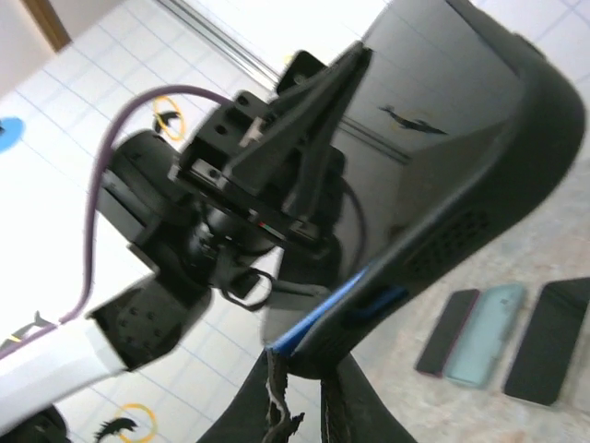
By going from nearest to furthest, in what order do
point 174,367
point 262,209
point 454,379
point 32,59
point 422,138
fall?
point 422,138
point 262,209
point 454,379
point 174,367
point 32,59

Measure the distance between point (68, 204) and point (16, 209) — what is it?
0.095 metres

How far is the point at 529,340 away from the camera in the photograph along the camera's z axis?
393mm

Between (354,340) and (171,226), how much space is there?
22.3cm

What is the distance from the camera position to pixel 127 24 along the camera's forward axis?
2.774 ft

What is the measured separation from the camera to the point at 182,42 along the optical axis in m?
0.866

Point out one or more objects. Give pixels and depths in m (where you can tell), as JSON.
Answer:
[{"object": "dark phone case", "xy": [478, 212], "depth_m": 0.043}, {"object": "blue strip", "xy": [324, 310]}, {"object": "glossy screen", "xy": [433, 101], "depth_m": 0.063}]

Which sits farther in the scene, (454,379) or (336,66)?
(454,379)

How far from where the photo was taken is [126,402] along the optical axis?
680 mm

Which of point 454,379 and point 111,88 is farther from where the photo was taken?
point 111,88

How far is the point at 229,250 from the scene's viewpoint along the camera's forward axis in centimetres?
22.5

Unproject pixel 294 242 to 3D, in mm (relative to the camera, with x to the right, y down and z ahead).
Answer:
(-2, 11, 191)

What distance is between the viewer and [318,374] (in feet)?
0.250

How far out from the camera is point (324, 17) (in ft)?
2.152

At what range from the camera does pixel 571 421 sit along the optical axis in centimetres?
30.8

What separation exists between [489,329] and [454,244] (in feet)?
1.654

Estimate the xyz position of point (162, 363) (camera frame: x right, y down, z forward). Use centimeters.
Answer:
(-26.8, 27.8, 70.7)

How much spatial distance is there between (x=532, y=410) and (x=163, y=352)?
1.136ft
